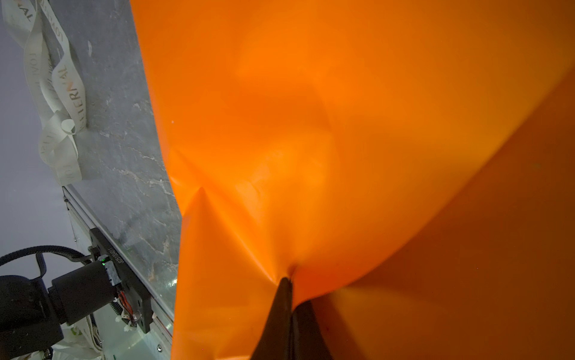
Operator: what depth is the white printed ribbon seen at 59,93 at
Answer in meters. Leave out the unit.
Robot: 0.229
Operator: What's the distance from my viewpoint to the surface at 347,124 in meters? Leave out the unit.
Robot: 0.064
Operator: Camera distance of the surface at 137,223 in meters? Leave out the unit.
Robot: 0.231
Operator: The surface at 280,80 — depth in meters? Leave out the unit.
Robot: 0.073
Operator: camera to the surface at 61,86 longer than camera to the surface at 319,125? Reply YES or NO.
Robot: YES
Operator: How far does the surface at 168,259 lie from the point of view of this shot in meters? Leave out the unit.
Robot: 0.201
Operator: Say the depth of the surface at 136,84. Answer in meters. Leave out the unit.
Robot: 0.164
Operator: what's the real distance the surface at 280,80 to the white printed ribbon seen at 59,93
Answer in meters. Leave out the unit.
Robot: 0.308
